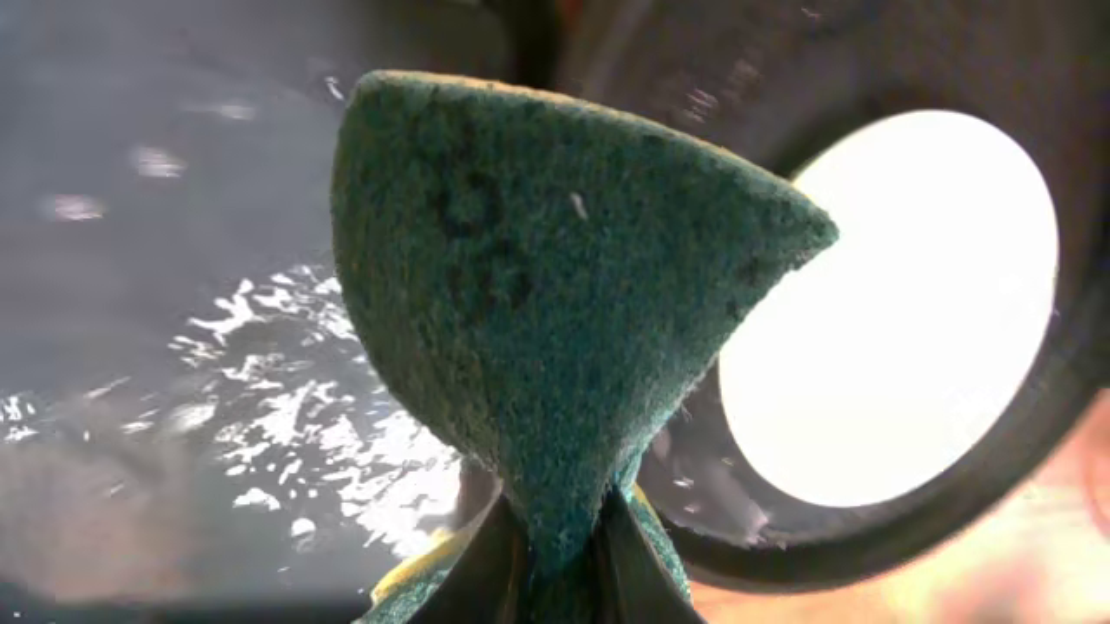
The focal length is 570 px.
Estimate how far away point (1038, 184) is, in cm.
26.6
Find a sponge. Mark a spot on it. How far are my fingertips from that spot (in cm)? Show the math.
Where the fingertips would meet: at (557, 513), depth: about 9.5 cm
Sponge: at (538, 297), depth: about 7.5 cm
Ahead = object depth - fingertip depth = 7.5 - 9.5 = -2.0 cm
Right of the fingertips: about -0.2 cm
Down from the fingertips: about -3.6 cm
Straight-line distance = sqrt(ahead^2 + right^2 + down^2) = sqrt((-2.0)^2 + (-0.2)^2 + (-3.6)^2) = 4.1 cm
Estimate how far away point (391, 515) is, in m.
0.230
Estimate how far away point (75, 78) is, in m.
0.160
